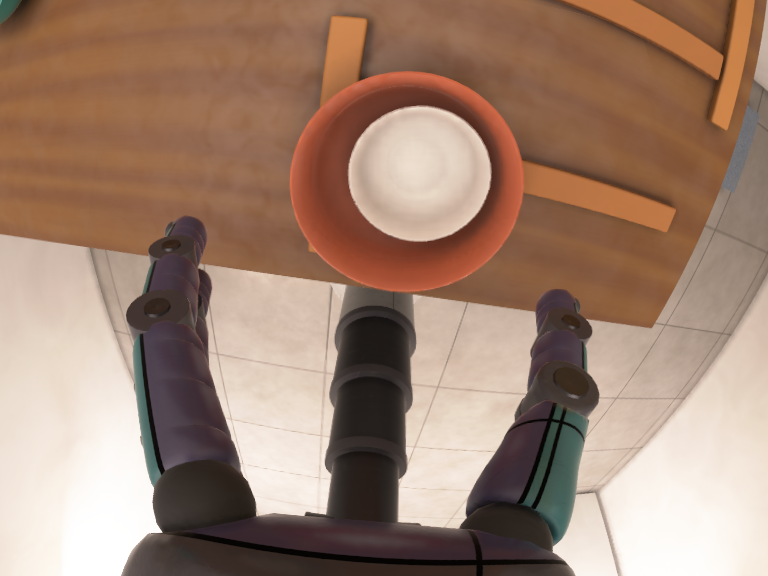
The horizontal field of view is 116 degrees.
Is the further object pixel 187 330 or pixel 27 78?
pixel 27 78

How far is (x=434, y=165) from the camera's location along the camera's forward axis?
1.020ft

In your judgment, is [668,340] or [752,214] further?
[668,340]

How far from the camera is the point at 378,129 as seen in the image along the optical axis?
28.1cm

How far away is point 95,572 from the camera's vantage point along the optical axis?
1166mm

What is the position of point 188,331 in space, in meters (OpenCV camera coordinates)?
(-0.031, 0.007, 0.054)

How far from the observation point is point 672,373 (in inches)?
62.83

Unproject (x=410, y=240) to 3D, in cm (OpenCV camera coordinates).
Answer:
(2.2, -3.9, 30.9)

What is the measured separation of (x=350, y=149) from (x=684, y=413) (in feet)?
8.084

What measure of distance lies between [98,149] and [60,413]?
1.499m

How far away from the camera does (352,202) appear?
32.8 centimetres

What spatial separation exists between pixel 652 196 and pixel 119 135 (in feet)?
1.842

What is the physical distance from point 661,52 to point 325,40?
1.023 ft

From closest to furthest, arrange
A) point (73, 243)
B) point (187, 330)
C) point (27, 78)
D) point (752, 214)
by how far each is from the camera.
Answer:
point (187, 330), point (27, 78), point (73, 243), point (752, 214)

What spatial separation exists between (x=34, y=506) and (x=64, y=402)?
487mm

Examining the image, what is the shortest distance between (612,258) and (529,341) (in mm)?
1191

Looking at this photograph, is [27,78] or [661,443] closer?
[27,78]

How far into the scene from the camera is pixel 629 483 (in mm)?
2009

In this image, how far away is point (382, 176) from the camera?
0.315 metres

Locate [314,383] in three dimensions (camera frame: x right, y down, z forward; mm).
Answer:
(-312, 429, 1651)

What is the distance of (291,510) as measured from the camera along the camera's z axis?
250.4 cm

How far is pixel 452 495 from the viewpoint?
7.377ft

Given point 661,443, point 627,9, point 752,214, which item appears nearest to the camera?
point 627,9
